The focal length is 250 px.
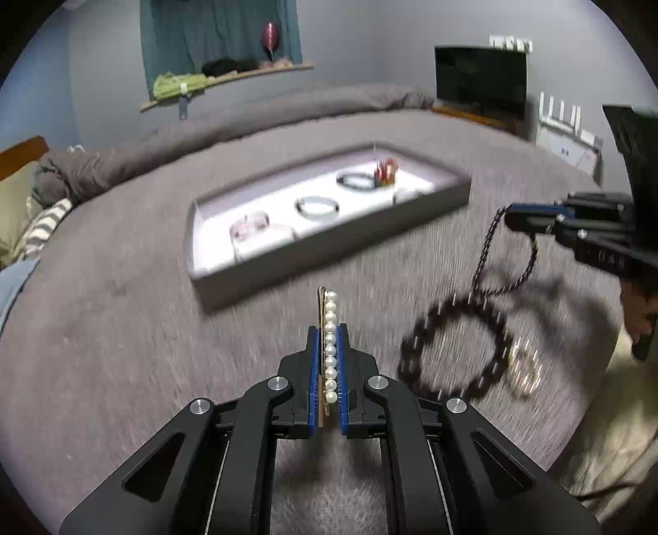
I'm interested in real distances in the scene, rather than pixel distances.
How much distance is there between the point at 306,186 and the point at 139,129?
2.281 metres

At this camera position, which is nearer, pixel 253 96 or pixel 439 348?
pixel 439 348

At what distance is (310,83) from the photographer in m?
1.952

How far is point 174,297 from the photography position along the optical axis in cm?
20.1

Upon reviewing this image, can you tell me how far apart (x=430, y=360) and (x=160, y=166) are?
0.917m

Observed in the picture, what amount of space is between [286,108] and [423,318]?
34.69 inches

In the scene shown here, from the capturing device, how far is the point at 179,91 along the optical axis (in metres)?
1.441

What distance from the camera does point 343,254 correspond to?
20.8cm

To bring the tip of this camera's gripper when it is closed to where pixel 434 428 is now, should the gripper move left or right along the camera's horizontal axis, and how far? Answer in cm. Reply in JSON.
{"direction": "right", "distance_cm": 3.2}

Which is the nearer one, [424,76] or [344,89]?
[344,89]

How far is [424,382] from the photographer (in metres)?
0.131

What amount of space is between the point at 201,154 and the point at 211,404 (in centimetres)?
80.4

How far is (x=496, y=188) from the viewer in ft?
0.925

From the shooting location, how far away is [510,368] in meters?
0.133

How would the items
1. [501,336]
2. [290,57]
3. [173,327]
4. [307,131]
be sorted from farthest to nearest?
[290,57] → [307,131] → [173,327] → [501,336]

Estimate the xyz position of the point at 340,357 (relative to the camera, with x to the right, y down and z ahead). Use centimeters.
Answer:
(0.4, 3.2, 9.3)

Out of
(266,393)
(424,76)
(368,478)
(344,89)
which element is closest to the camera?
(266,393)

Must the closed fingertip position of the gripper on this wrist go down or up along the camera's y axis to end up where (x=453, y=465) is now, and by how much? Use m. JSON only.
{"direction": "down", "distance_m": 0.017}

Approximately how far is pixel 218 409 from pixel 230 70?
101.69 inches

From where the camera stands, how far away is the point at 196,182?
1.504 ft

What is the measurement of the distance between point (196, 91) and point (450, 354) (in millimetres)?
2487

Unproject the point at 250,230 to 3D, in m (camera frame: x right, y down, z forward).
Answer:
(-0.087, -0.046, 0.269)

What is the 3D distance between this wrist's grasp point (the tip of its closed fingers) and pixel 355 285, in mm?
59

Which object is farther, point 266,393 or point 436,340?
point 436,340

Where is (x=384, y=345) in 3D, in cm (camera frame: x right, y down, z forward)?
(3.4, 4.5, 14.8)

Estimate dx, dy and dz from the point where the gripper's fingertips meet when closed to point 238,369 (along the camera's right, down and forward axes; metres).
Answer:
(-0.055, 0.024, 0.008)

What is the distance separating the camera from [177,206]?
1.217ft
